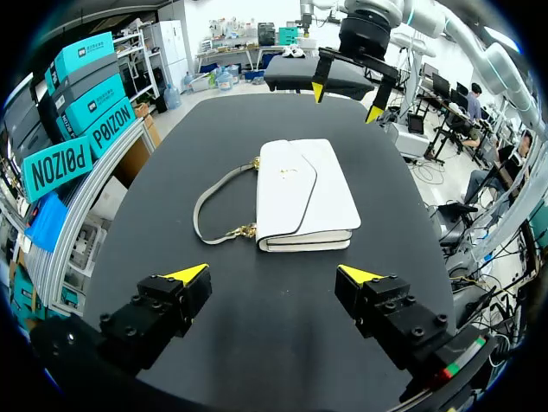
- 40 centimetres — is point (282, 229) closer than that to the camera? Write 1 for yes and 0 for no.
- 1
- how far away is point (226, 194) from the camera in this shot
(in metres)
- Approximately 0.335 metres
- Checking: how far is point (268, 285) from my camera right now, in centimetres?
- Approximately 23.4 centimetres
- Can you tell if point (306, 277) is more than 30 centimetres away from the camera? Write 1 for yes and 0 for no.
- 0
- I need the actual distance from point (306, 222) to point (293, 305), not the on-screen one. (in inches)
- Approximately 4.4 inches
